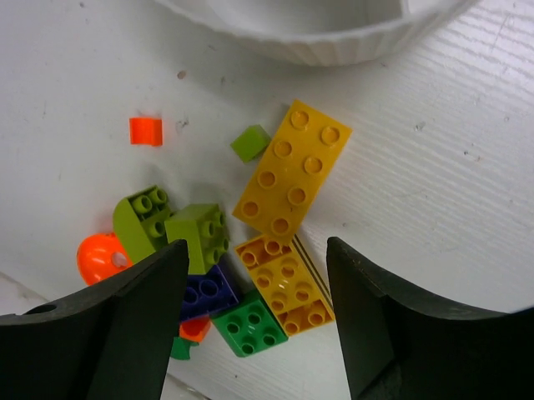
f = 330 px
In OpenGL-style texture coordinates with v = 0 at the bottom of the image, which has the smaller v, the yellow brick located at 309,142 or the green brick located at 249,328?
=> The green brick.
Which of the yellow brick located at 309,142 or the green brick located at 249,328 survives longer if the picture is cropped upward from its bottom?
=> The yellow brick.
